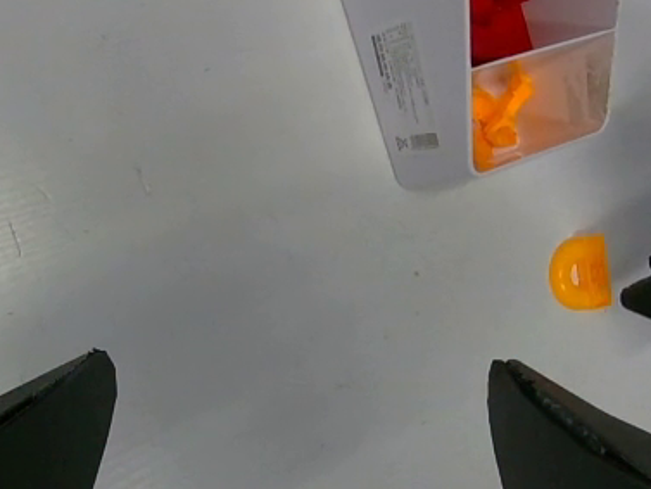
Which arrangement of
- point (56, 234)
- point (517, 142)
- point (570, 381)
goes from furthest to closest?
point (570, 381), point (517, 142), point (56, 234)

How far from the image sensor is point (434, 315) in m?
0.398

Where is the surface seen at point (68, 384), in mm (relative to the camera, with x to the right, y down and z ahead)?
(-48, 26, 123)

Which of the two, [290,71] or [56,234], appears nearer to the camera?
[56,234]

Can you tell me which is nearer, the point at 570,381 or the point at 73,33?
the point at 73,33

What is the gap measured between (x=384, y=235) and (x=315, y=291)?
5.3 cm

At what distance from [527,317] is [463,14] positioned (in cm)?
20.6

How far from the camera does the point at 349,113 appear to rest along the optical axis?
1.249 feet

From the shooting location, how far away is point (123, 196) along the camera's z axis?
331mm

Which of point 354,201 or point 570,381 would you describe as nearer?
point 354,201

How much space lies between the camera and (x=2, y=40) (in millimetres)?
313

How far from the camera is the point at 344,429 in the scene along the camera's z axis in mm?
372

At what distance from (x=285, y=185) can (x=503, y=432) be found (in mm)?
244

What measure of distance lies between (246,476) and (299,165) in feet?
0.550

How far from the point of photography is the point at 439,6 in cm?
30.5

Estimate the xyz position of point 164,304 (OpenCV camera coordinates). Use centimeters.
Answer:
(-8.0, 3.0, 33.6)

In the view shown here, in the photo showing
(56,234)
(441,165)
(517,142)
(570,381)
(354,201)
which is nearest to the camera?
(56,234)

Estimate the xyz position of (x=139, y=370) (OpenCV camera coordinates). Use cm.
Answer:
(-9.2, 6.2, 33.0)

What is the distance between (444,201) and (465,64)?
4.46 inches

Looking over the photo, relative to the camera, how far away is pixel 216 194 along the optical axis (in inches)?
13.74

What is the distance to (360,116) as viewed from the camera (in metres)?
0.383

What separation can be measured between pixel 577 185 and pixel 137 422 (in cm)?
30.9

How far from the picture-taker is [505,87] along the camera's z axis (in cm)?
38.2
